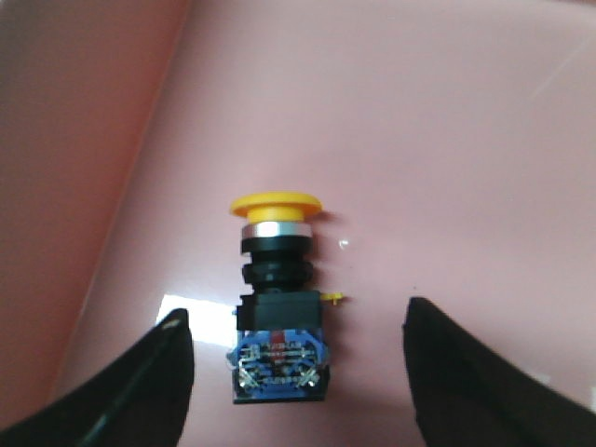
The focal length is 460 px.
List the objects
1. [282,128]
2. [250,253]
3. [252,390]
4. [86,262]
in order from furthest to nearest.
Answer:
1. [282,128]
2. [86,262]
3. [250,253]
4. [252,390]

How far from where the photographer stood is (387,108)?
0.229 m

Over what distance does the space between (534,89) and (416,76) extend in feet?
0.188

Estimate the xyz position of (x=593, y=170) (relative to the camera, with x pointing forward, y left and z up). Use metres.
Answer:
(0.216, -0.139, 0.020)

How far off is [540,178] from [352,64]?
10.6 cm

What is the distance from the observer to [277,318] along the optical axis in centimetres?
16.3

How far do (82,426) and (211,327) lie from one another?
0.136m

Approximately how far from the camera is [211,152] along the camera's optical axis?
0.225 m

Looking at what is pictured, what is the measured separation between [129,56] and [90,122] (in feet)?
0.131

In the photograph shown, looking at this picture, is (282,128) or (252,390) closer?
(252,390)

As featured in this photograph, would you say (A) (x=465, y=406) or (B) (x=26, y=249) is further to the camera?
(B) (x=26, y=249)

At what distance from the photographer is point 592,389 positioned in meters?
0.188

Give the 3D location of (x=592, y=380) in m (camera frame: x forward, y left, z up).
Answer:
(0.189, -0.122, -0.069)

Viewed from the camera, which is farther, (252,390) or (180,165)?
(180,165)

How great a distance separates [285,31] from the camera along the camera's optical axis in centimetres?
24.4

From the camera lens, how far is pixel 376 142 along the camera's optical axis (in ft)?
0.733

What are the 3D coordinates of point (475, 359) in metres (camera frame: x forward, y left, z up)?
(0.084, -0.033, -0.027)

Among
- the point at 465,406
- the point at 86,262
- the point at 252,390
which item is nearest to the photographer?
the point at 465,406

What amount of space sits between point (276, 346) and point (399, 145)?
0.116m

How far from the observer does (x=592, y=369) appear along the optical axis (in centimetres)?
19.0

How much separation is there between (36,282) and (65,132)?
0.058 metres

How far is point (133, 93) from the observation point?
8.57 inches

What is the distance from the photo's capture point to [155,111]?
233 millimetres
